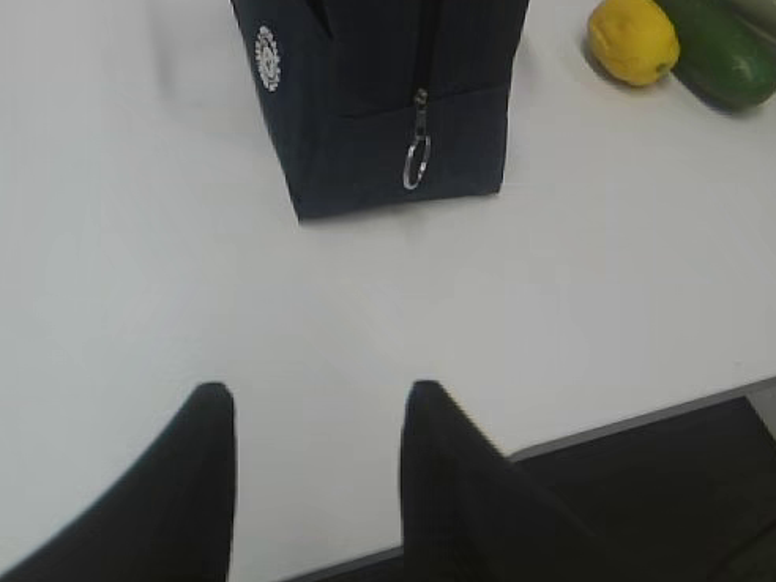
> Should the robot shift its gripper right or left to close the space between the gripper and the lemon?
right
> right or left: where does the bag near x=382, y=37 have to go to get to the lemon?
right
> In the image, which vertical direction moves the gripper away from the lemon?
down
